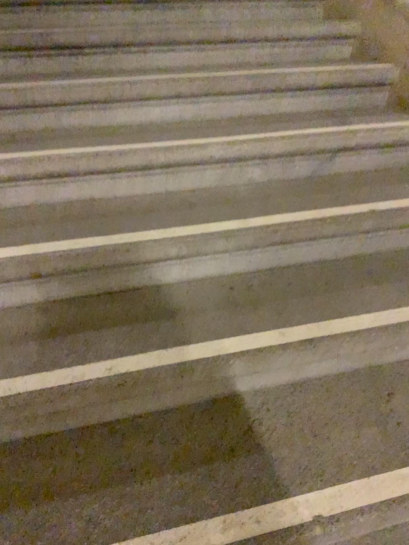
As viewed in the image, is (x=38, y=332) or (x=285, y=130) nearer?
(x=38, y=332)

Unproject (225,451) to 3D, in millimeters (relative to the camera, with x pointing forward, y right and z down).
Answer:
(971, 48, 397)

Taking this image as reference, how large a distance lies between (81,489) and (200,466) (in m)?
0.24

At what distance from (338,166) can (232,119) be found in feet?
1.35

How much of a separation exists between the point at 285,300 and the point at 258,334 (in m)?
0.17

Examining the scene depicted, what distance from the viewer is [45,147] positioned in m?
1.41

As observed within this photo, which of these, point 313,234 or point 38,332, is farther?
point 313,234

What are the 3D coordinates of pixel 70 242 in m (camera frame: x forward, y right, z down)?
(1.13, -0.33, -0.06)

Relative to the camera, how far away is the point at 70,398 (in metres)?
0.95

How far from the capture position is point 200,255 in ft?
4.17

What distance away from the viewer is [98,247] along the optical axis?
1142 millimetres

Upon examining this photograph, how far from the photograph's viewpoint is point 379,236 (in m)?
1.37

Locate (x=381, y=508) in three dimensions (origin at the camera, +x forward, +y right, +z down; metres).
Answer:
(0.93, 0.36, 0.50)

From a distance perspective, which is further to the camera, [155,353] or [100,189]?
[100,189]

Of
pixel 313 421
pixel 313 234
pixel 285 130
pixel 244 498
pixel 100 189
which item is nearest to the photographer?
pixel 244 498

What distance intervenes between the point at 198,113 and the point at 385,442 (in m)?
1.19

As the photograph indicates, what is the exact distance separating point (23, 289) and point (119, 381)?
0.39 metres

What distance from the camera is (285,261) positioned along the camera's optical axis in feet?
4.34

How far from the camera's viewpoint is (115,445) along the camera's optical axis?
0.98 meters

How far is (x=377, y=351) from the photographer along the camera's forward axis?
113 centimetres

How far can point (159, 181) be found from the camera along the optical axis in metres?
1.45

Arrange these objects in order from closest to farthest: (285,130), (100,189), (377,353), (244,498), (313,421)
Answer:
(244,498)
(313,421)
(377,353)
(100,189)
(285,130)

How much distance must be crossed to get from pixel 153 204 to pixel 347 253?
0.60 meters
